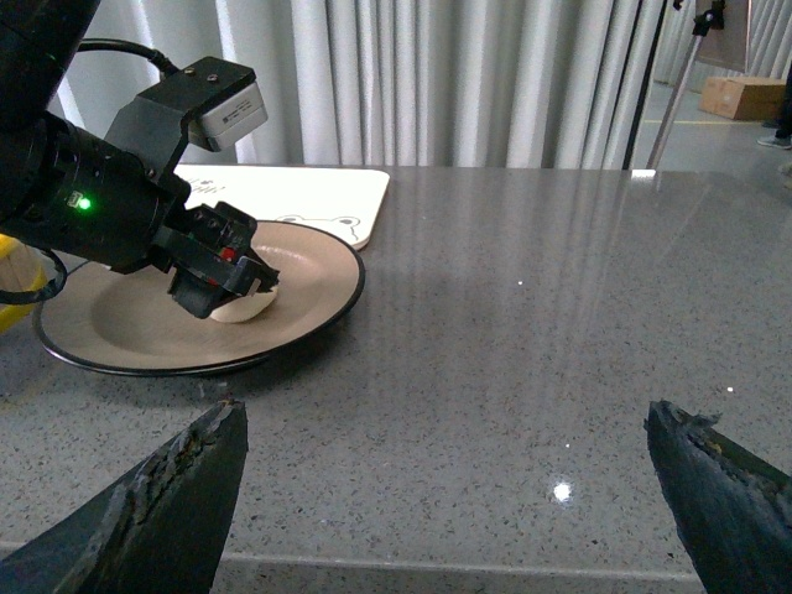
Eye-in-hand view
<question>tcp to the plate seen at (x=119, y=324) along the approach axis, how far
(A) 0.083 meters (B) 0.338 meters (C) 0.133 meters (D) 0.212 meters</question>
<answer>D</answer>
<question>Figure out whether the plate seen at (x=119, y=324) lies left or right of the hand.
(A) right (B) left</question>
<answer>B</answer>
